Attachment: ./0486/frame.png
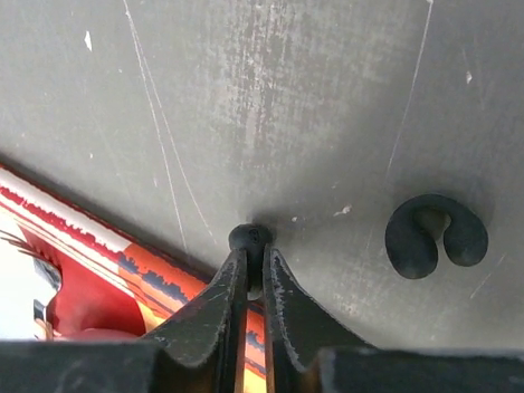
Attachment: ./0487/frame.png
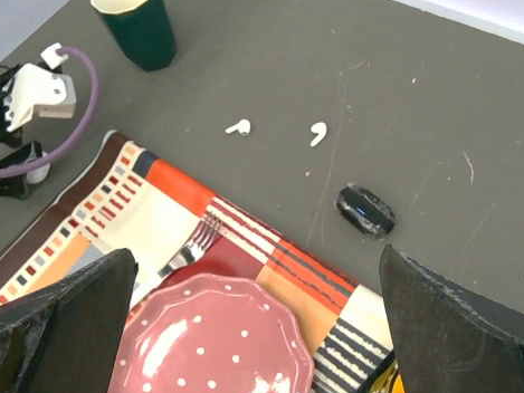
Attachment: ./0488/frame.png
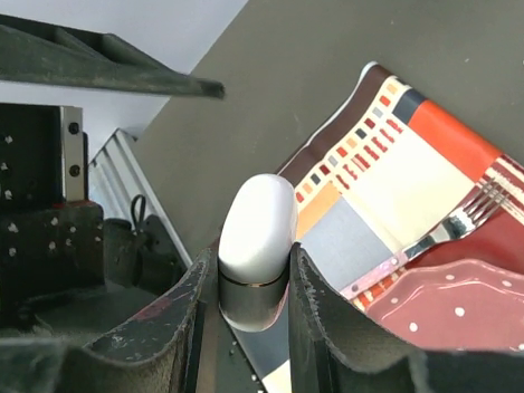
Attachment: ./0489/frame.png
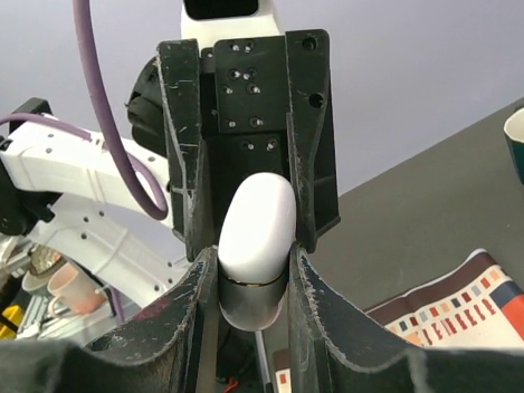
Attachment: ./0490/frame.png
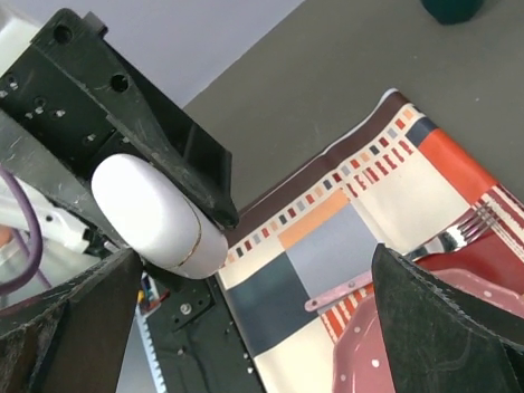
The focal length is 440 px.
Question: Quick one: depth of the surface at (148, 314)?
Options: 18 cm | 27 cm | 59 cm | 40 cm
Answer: 59 cm

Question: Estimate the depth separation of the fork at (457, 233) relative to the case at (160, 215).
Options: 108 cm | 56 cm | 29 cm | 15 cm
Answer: 29 cm

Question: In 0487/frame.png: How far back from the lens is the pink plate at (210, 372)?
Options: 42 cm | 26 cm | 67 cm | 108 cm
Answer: 42 cm

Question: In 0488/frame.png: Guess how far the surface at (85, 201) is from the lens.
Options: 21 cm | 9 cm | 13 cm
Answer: 21 cm

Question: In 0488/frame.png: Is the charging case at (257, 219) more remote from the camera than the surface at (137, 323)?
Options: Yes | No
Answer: Yes

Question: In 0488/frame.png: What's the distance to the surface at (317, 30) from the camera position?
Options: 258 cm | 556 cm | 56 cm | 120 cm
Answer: 56 cm

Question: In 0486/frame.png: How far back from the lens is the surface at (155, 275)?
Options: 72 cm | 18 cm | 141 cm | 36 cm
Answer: 18 cm

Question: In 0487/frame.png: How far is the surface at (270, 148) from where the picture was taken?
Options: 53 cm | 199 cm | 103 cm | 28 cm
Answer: 53 cm

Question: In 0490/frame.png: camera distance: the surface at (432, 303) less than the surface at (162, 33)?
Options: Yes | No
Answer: Yes

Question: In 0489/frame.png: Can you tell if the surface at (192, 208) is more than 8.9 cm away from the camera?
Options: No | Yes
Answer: Yes

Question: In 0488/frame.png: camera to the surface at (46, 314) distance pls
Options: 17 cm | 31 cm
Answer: 17 cm

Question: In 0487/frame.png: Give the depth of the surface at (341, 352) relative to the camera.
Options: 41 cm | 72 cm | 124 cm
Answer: 41 cm

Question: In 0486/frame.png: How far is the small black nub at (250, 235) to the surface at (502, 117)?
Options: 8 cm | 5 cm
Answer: 8 cm

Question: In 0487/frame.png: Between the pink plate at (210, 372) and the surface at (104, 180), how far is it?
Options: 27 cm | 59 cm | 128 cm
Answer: 27 cm

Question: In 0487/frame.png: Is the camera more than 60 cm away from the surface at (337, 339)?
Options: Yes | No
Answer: No

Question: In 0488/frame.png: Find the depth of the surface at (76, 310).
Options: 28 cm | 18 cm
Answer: 18 cm

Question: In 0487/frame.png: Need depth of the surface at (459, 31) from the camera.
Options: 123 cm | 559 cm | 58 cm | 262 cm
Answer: 58 cm

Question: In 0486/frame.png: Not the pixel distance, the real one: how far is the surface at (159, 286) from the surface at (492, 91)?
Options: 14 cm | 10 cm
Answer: 14 cm

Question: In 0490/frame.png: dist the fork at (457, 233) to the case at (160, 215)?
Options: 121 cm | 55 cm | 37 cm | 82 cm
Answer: 37 cm

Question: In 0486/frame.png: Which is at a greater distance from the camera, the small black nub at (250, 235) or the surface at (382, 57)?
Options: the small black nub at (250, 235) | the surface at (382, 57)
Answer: the small black nub at (250, 235)

